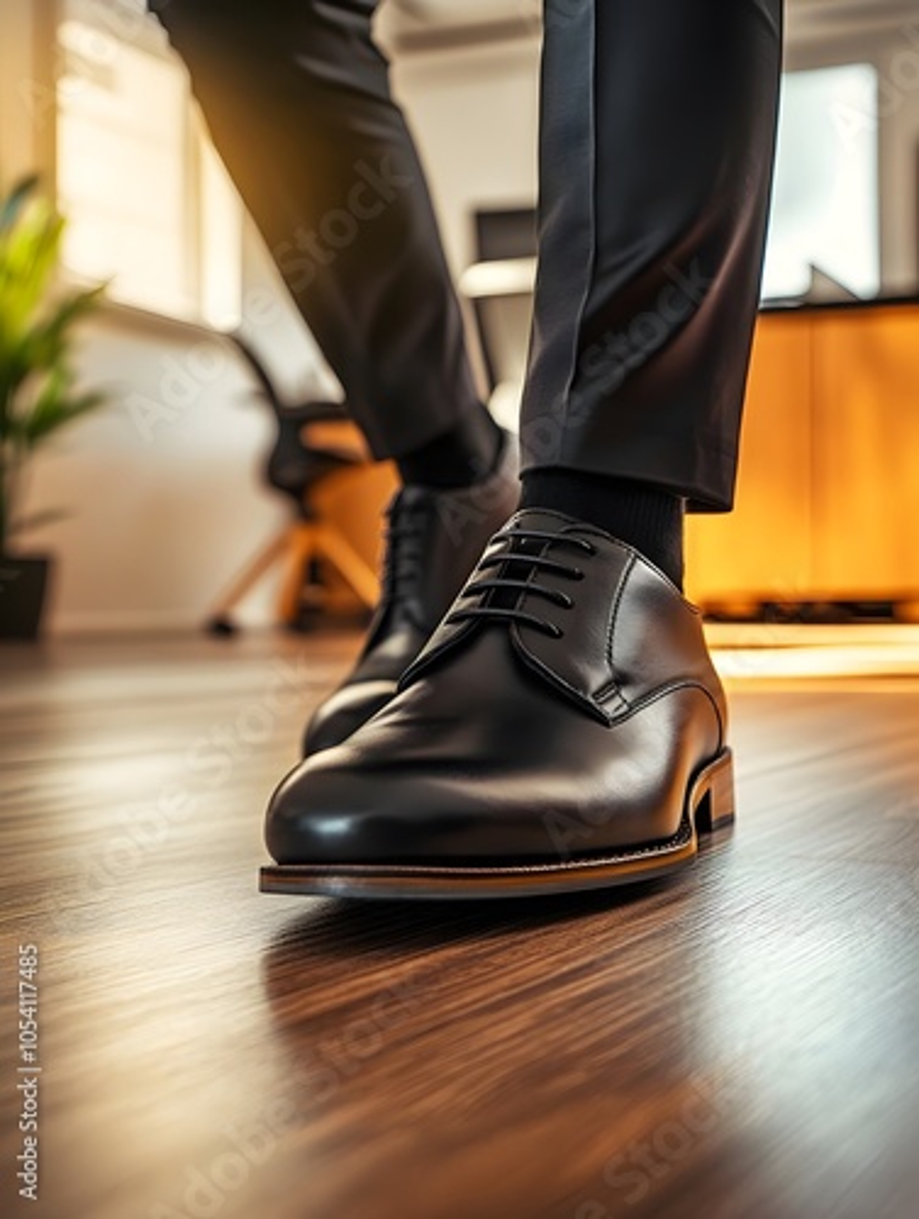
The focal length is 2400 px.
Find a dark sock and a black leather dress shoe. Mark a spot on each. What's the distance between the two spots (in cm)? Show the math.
Dark sock: at (615, 510), depth ≈ 111.0 cm
Black leather dress shoe: at (525, 739), depth ≈ 99.7 cm
Difference across the image ≈ 10.9 cm
Depth difference = 111.0 − 99.7 = 11.3 cm
Total distance = √(difference across the image² + depth difference²) = √(10.9² + 11.3²) = 15.7 cm
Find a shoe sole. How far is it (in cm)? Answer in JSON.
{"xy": [527, 876], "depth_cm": 96.1}
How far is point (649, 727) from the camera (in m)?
1.048
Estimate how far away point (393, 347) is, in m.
1.470
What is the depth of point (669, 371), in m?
1.109
